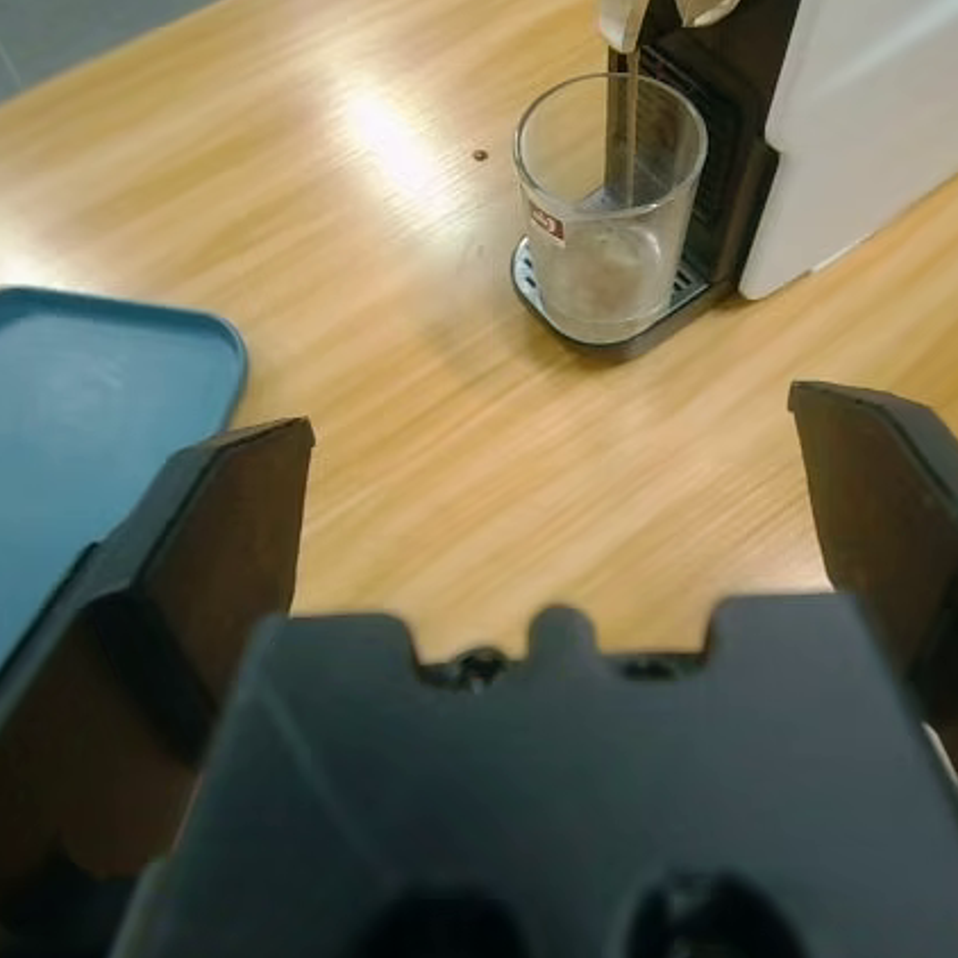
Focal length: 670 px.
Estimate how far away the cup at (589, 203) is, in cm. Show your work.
Actual size: about 6.6 cm
Edge pixels: (521, 186), (686, 228)
Apparent size = sqrt((686 - 521)^2 + (228 - 186)^2) = 170 px
Depth = focal length * actual size / apparent size = 670 * 6.6 / 170 = 26.0 cm
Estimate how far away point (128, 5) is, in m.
1.681
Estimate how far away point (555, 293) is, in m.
0.295
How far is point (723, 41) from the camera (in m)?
0.229
